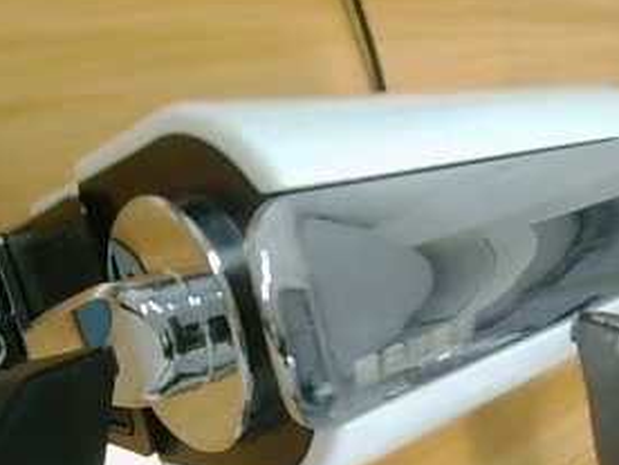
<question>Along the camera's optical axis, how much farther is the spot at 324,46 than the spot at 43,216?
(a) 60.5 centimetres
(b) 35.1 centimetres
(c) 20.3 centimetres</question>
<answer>(c) 20.3 centimetres</answer>
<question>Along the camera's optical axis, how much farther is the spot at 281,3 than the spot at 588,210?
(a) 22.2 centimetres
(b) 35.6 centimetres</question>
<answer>(a) 22.2 centimetres</answer>
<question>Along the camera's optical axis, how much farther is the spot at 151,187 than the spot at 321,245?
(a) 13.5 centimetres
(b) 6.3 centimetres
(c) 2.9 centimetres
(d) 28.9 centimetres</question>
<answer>(c) 2.9 centimetres</answer>
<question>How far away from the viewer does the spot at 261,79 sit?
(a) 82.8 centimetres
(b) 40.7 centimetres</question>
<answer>(b) 40.7 centimetres</answer>
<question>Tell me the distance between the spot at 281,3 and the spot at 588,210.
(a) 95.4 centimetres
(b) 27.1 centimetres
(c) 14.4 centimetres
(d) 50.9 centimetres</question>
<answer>(b) 27.1 centimetres</answer>
